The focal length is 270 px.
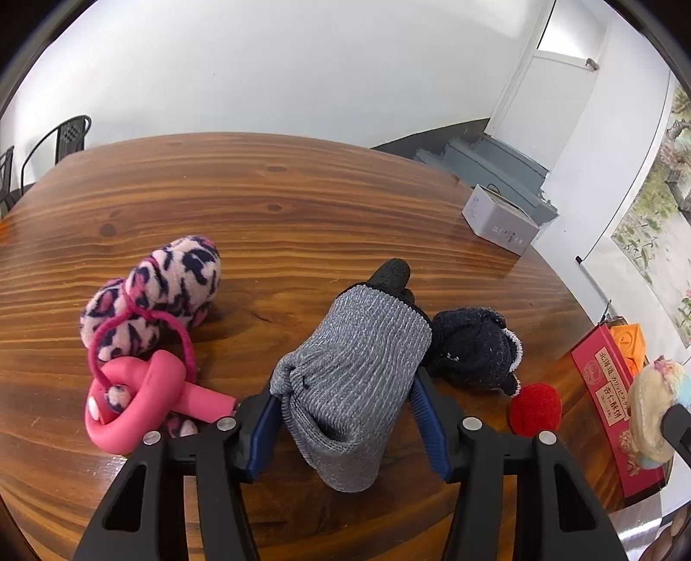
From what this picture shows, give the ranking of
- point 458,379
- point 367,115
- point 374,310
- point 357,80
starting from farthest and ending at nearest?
point 367,115, point 357,80, point 458,379, point 374,310

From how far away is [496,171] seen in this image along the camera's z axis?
4.106ft

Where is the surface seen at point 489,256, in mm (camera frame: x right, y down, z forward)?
(188, -64, 320)

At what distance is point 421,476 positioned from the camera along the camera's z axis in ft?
0.378

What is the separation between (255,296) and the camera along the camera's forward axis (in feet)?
0.541

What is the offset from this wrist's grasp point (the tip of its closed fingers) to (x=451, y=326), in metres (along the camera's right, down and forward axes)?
(0.057, -0.022, 0.011)

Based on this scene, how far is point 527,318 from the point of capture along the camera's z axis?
0.815 ft

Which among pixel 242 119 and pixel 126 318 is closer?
pixel 126 318

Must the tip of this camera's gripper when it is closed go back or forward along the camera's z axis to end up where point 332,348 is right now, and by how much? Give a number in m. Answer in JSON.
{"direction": "back", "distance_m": 0.030}

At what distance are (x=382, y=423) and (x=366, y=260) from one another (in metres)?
0.160

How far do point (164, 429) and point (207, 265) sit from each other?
81mm

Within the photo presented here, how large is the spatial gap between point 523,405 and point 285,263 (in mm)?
196

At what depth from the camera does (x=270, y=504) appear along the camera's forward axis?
0.089 metres

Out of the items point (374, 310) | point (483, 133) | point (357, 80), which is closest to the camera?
point (374, 310)

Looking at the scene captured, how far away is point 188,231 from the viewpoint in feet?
0.618

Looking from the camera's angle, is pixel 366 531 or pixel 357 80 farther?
pixel 357 80

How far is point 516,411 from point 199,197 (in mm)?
329

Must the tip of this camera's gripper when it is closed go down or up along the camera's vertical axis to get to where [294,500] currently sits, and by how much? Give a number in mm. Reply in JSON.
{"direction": "down", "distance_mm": 53}

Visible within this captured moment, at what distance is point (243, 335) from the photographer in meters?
0.144

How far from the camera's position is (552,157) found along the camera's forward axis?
1.036 meters

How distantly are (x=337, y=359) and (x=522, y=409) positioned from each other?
132 mm

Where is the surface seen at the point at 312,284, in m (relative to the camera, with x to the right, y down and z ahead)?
(-0.027, -0.014, 0.187)

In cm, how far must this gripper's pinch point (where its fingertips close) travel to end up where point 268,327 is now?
5.7

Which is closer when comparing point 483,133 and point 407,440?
point 407,440

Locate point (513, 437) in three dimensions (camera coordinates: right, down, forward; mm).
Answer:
(55, 44, 68)

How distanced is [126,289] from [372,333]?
11.3cm

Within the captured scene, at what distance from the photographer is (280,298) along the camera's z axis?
17.0 centimetres
